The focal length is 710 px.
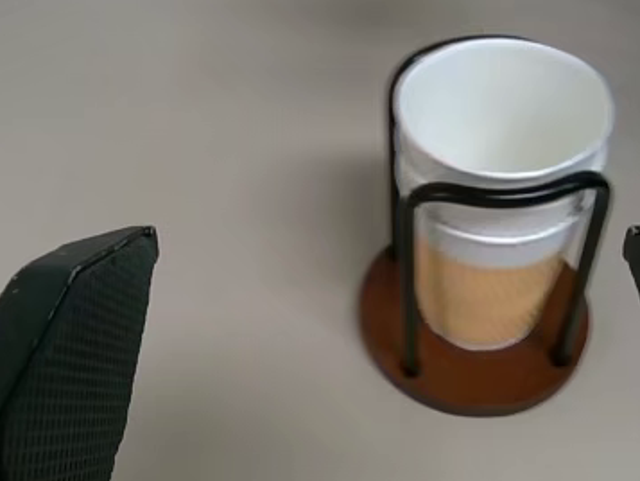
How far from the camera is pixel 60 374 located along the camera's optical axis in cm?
7.0

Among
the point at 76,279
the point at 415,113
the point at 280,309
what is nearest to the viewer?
the point at 76,279

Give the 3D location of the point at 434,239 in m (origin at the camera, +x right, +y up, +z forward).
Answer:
(0.041, 0.001, 0.252)

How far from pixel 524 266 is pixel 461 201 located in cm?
4.5

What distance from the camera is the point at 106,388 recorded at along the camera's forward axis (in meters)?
0.084

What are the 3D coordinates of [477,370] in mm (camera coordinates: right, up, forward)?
(67, -55, 303)

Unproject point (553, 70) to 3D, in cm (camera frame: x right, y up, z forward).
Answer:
(8.7, 6.3, 25.9)

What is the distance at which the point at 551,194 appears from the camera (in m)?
0.219

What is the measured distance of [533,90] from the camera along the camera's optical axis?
0.267 meters

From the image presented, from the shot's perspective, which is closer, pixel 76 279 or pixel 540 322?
pixel 76 279

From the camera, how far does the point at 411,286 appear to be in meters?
0.263

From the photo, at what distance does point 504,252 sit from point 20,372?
0.202 m

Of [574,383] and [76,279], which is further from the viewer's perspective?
[574,383]

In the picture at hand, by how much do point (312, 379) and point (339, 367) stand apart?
0.013 metres

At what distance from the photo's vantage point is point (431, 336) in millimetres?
315

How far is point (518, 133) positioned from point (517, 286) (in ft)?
0.201

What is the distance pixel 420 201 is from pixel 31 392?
0.594ft

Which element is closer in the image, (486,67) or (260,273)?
(486,67)

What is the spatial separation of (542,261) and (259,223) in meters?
0.164

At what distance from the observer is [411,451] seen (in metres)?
0.292

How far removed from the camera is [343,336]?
32.7 cm

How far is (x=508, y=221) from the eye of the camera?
23.2 centimetres

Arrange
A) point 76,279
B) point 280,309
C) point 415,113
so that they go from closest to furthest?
point 76,279 < point 415,113 < point 280,309
